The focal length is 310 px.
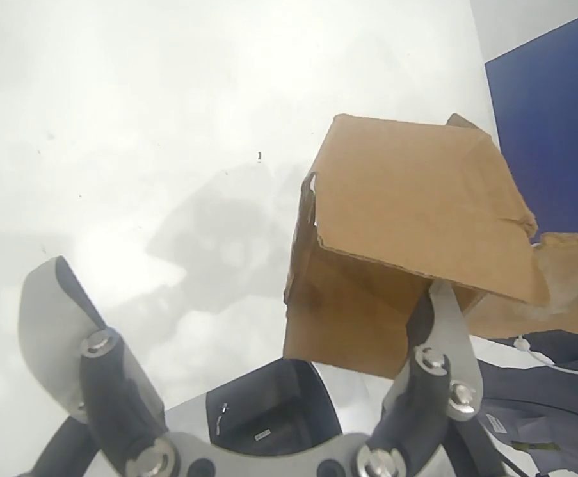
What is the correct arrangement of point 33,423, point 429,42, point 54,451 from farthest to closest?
point 429,42 > point 33,423 > point 54,451

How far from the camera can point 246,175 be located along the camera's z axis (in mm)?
317

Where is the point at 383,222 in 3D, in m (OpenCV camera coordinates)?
(0.029, -0.005, 0.099)

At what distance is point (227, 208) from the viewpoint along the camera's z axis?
0.990ft

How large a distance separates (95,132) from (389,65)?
0.394m

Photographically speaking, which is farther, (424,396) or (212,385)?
(212,385)

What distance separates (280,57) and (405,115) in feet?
0.677

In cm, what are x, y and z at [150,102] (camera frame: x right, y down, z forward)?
(-12.4, -12.3, 27.4)

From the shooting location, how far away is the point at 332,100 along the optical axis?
387 mm

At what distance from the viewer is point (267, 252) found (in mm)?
320

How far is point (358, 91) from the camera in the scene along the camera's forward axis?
1.351 ft

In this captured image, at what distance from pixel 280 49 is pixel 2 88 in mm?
267

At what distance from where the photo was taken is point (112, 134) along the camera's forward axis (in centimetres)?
25.4

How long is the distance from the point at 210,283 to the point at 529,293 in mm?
245

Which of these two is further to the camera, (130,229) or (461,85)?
(461,85)

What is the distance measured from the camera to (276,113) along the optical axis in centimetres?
34.2

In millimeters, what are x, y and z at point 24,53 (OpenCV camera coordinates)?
(-208, -147, 225)

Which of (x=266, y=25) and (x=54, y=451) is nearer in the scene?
(x=54, y=451)

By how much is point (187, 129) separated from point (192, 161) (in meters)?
0.031

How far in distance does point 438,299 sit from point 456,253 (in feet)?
0.070

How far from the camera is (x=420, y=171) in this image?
11.8cm

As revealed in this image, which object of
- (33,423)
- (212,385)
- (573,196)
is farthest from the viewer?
(573,196)

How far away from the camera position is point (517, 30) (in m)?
2.346
